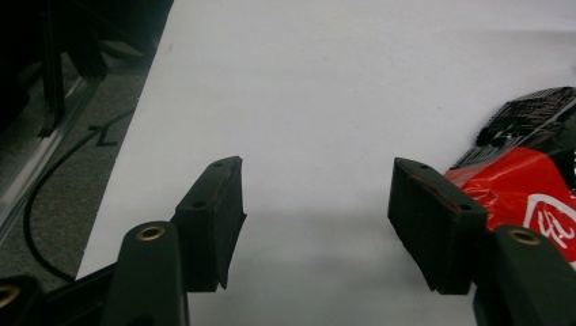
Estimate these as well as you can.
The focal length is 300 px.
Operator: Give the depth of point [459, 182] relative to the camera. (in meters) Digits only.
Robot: 0.106
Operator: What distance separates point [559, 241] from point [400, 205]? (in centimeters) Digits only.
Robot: 5.6
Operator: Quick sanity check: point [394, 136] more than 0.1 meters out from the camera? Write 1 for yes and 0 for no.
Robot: 1
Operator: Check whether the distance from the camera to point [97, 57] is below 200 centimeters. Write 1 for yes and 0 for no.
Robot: 1
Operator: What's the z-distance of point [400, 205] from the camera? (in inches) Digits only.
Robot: 3.7
